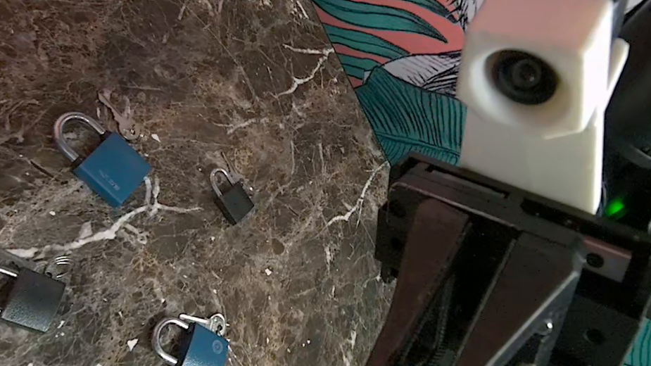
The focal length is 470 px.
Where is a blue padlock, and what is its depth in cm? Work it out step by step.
Pixel: (112, 168)
Endpoints: (77, 175), (115, 133)
Apparent span = sqrt((115 - 77)**2 + (175 - 133)**2) = 57 px
Physical span ~ 4.1 cm
Depth = focal length * physical span / apparent span = 470 * 4.1 / 57 = 33.8 cm
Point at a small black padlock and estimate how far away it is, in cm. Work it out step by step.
Pixel: (235, 200)
Endpoints: (214, 170), (245, 217)
Apparent span = sqrt((245 - 214)**2 + (217 - 170)**2) = 56 px
Physical span ~ 5.3 cm
Depth = focal length * physical span / apparent span = 470 * 5.3 / 56 = 44.5 cm
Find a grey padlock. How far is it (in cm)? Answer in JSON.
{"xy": [28, 309], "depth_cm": 29.2}
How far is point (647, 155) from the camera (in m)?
0.205
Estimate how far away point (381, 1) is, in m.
0.725
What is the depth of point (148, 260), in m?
0.375
